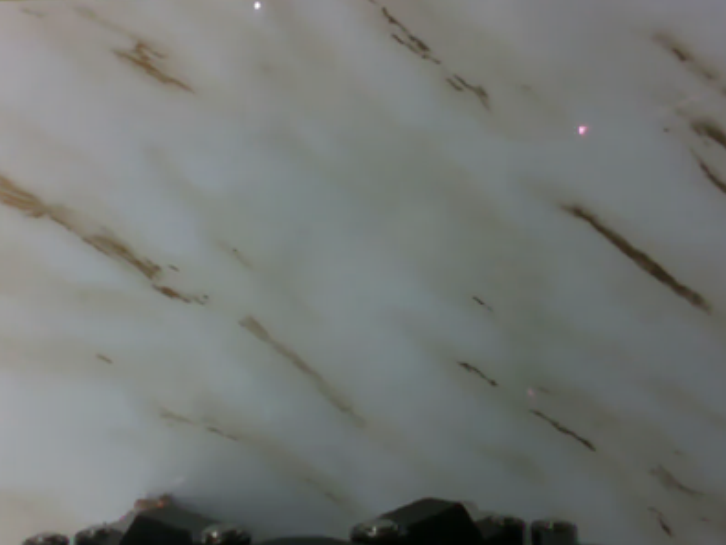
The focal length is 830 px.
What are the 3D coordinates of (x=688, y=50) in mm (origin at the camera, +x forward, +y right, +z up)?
(440, 167, 114)

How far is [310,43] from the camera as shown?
1.396ft

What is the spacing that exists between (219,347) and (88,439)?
0.265 feet

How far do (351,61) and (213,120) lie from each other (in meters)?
0.08

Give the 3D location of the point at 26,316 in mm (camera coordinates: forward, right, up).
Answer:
(414, -171, -22)

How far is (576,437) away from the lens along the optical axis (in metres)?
0.43

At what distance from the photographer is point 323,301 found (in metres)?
0.42

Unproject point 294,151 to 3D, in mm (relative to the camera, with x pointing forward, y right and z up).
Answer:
(424, -35, 62)

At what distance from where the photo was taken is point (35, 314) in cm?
41.4

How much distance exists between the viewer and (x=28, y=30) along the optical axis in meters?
0.41

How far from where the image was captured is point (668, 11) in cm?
43.9

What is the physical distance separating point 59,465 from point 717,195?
0.36 m

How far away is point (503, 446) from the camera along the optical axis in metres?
0.43

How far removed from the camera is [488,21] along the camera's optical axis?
43.2 cm

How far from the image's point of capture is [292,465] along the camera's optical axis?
42.2cm

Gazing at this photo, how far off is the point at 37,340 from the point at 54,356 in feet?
0.04

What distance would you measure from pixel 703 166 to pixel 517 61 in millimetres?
110

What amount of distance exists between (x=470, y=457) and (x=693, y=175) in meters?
0.18
